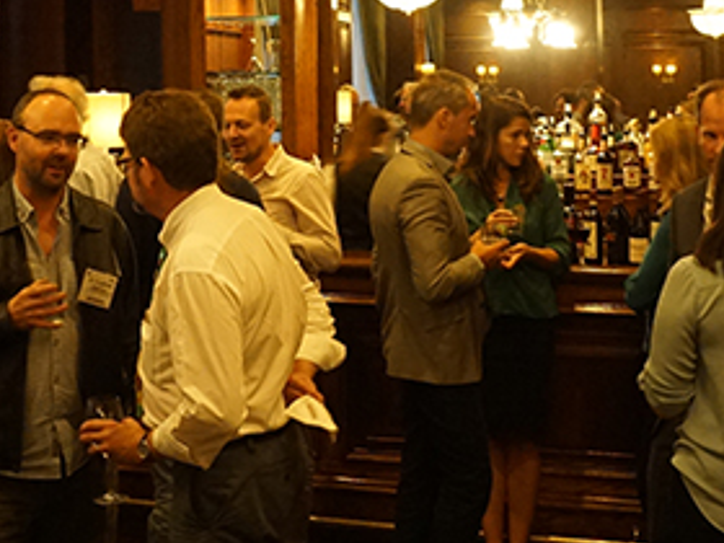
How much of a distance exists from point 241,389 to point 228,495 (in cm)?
23

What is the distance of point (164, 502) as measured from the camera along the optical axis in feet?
9.69

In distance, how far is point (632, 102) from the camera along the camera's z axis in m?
9.82

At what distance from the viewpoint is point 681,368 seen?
247cm

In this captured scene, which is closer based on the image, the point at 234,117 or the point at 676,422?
the point at 676,422

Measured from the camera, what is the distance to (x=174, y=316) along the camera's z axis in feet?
7.86

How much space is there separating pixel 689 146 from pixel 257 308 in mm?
2066

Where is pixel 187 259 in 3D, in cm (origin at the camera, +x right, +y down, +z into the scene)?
(-33, -2, 240)

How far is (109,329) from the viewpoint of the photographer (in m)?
2.97

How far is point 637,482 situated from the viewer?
4.23 metres

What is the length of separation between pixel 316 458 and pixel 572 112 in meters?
3.84

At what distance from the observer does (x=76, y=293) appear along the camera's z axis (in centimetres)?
296

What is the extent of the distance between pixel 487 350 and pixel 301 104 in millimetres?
2552

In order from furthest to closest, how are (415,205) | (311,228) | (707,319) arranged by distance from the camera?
(311,228) > (415,205) > (707,319)

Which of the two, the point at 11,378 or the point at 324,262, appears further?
the point at 324,262

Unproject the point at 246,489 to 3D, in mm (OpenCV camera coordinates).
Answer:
(-225, 431, 2493)

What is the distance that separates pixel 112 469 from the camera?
2.93 meters

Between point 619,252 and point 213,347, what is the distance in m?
2.89

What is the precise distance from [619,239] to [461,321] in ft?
4.89

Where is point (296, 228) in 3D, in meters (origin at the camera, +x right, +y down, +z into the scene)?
(-0.22, -0.14, 4.31)

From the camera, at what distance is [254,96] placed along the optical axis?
421cm

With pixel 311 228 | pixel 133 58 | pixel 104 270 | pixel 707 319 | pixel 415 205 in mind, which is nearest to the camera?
pixel 707 319

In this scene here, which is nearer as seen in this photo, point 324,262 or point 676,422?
point 676,422
